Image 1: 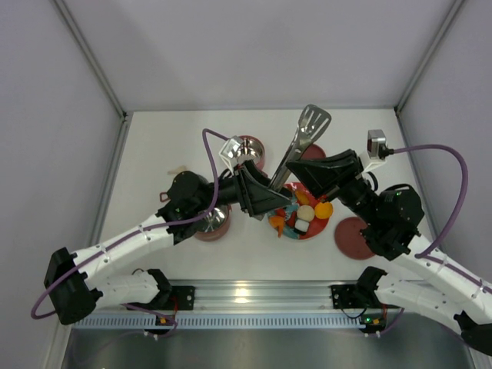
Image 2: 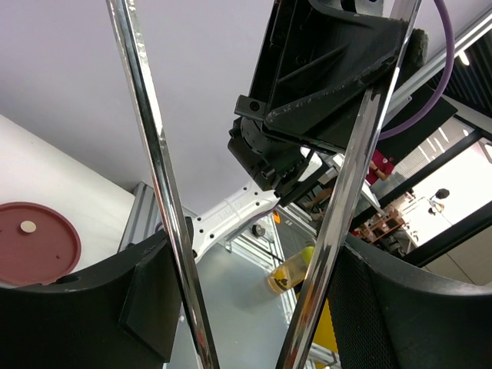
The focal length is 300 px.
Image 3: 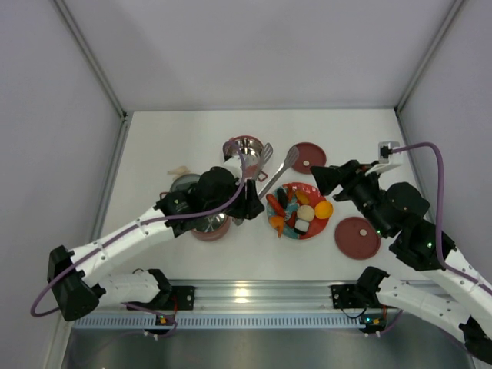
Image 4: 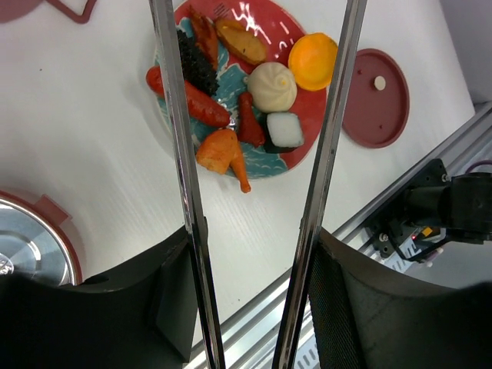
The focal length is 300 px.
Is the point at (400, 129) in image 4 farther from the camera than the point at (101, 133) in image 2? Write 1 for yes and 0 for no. 0
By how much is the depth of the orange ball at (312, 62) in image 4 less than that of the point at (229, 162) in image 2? 44.5 cm.
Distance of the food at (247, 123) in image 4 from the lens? 33.4 cm.
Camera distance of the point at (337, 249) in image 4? 10.0 cm.
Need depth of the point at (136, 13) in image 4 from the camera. 30.9 cm.
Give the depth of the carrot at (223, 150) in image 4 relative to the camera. 30.6 cm.
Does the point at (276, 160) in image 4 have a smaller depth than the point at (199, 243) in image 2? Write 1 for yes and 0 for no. 1
